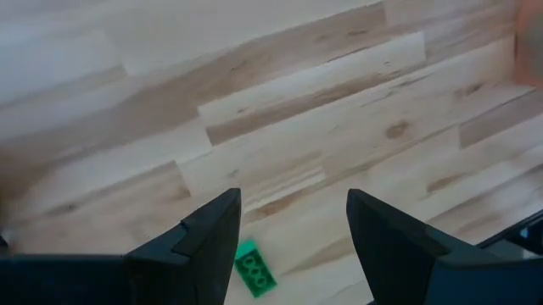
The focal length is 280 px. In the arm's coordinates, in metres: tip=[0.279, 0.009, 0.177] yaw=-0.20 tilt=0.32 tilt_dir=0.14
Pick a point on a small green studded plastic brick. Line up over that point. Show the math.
Small green studded plastic brick: pixel (249, 263)
Spot straight below the gripper: (228, 130)
Offset right in the image ≈ 0.017 m
Offset up in the image ≈ -0.160 m
Image right, in the arm's axes = (cos(yaw), sin(yaw)) = (cos(-0.20), sin(-0.20)) = (0.980, -0.199)
Image up, in the arm's axes = (-sin(yaw), cos(yaw)) = (0.199, 0.980)
Move = offset right × image right + offset up × image up = 0.017 × (0.980, -0.199) + (-0.160) × (0.199, 0.980) = (-0.015, -0.160) m
New position = tip + move = (0.279, 0.009) + (-0.015, -0.160) = (0.264, -0.151) m
Length of the move = √((-0.015)² + (-0.160)²) = 0.161 m
Lined up already (within 0.02 m)? 0.161 ≥ 0.02, so no
